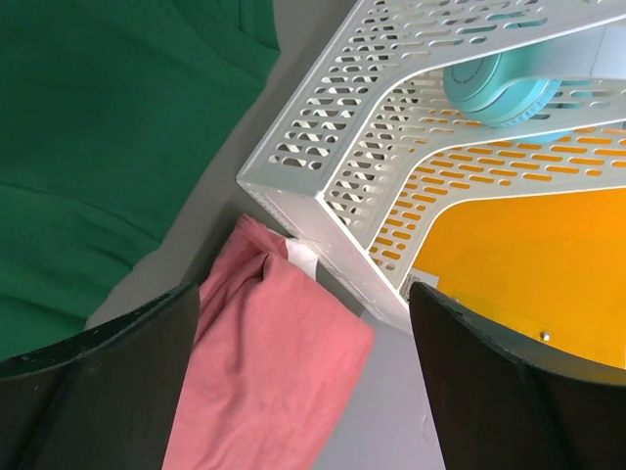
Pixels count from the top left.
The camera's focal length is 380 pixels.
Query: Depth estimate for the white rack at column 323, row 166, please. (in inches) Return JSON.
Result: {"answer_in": 10.4}
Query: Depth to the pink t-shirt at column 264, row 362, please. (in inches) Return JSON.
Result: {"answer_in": 11.8}
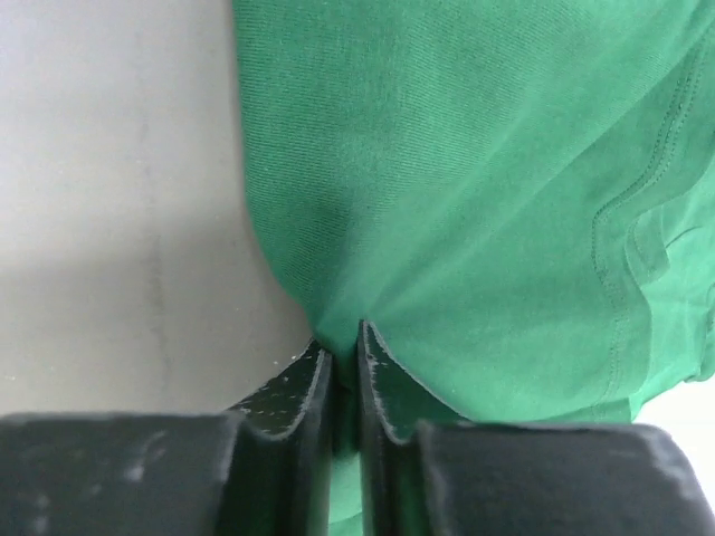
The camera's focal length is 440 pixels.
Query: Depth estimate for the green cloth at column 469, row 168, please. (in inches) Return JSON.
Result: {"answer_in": 5.5}
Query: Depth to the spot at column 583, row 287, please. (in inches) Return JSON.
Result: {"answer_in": 7.9}
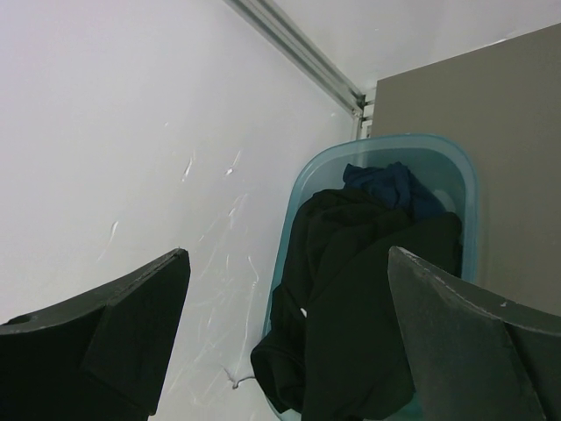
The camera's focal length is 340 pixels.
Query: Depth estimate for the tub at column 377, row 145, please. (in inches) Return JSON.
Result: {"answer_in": 17.1}
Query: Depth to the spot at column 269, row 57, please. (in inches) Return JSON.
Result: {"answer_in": 18.9}
